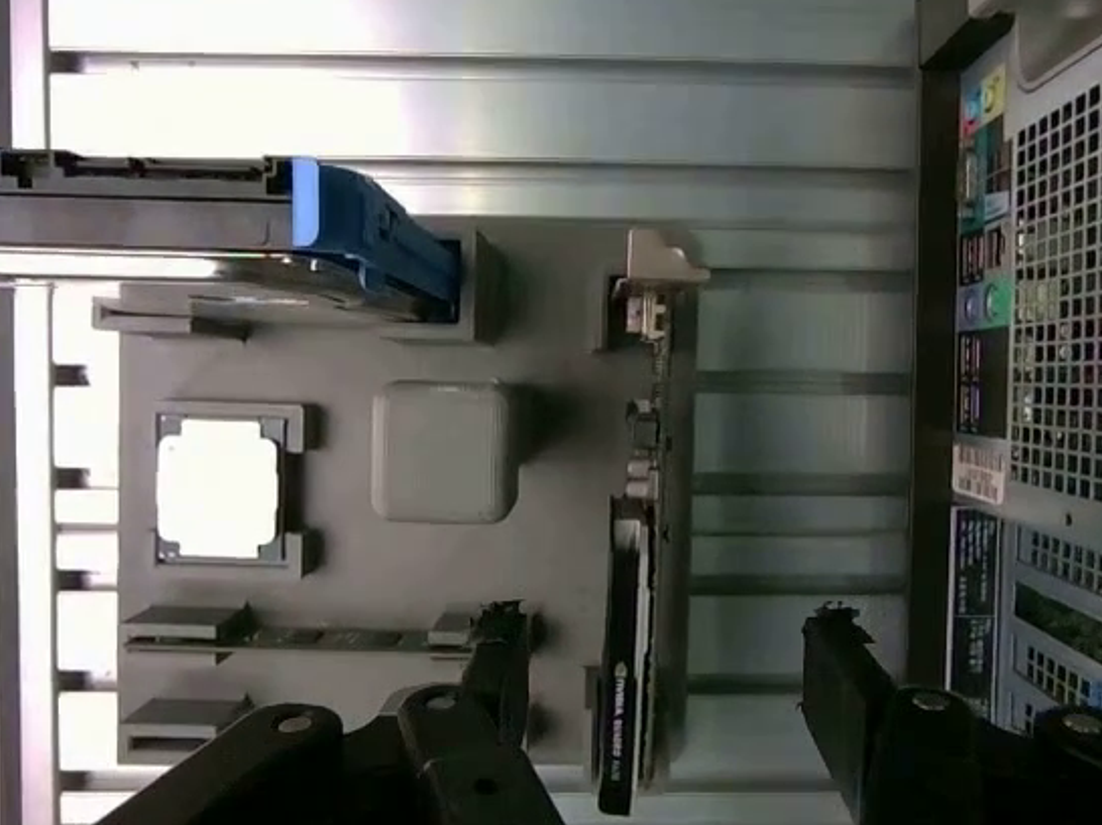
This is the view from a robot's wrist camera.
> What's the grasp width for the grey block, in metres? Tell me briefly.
Probably around 0.029 m.
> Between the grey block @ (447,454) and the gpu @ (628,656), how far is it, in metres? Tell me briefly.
Around 0.100 m.
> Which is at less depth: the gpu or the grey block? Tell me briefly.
The grey block sits closer.
